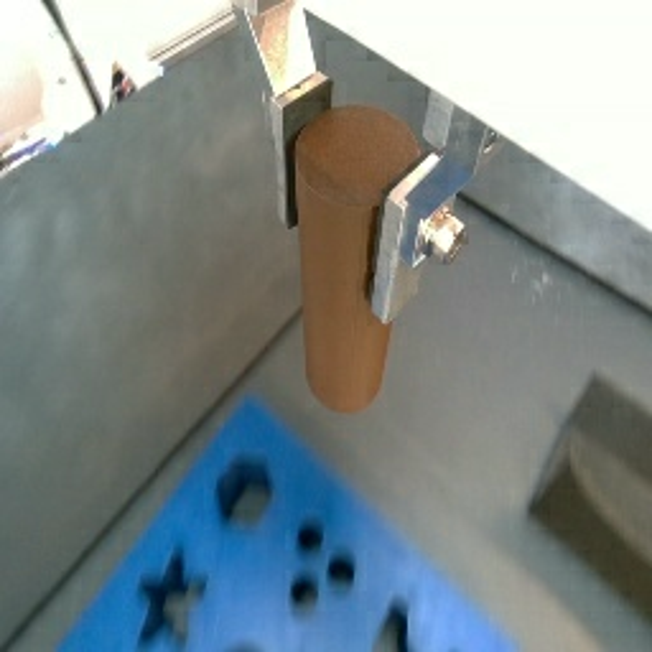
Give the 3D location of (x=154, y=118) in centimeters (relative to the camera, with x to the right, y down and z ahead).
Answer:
(-14.2, -13.7, 34.3)

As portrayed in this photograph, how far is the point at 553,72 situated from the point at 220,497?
29.0 cm

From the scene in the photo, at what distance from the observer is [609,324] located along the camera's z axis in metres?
0.408

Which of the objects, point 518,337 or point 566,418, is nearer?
point 566,418

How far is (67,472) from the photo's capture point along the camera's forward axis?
12.18 inches

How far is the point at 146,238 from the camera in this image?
340 mm

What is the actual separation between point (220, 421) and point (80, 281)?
147mm

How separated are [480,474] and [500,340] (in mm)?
116

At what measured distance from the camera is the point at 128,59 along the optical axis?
435 millimetres

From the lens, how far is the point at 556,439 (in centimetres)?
35.2

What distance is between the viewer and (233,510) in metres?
0.326

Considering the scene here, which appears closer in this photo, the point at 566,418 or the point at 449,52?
the point at 449,52

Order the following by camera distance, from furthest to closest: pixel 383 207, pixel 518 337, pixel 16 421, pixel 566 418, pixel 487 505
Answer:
pixel 518 337 > pixel 566 418 > pixel 487 505 > pixel 16 421 > pixel 383 207

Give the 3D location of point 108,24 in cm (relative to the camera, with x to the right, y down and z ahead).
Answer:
(-22.2, -24.1, 41.6)

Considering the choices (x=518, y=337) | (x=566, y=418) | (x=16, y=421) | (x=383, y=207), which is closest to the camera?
(x=383, y=207)

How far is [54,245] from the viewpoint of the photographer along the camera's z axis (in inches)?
11.99

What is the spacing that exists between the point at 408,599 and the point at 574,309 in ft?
1.007

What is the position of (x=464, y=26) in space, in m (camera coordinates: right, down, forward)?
(0.026, -0.040, 0.069)

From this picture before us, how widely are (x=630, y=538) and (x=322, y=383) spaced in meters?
0.235

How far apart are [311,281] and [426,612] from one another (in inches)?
7.53

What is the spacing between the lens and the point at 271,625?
25.0 centimetres

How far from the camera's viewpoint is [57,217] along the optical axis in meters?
0.306

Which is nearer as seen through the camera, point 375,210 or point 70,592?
point 375,210
